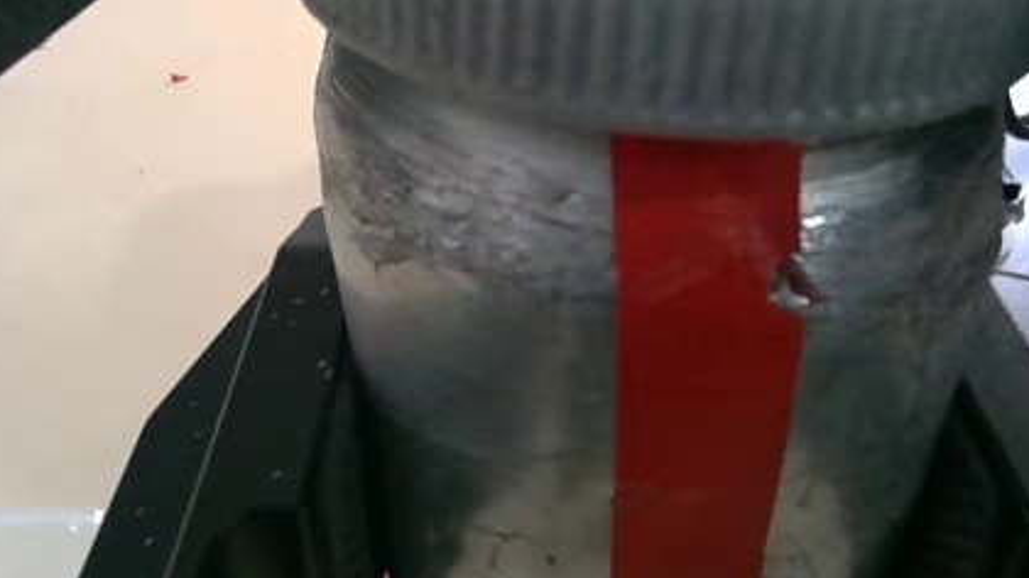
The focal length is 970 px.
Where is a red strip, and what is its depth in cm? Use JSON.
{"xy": [704, 209], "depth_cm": 5.3}
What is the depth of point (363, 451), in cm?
6.9
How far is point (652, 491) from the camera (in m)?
0.059
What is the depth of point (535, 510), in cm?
6.1
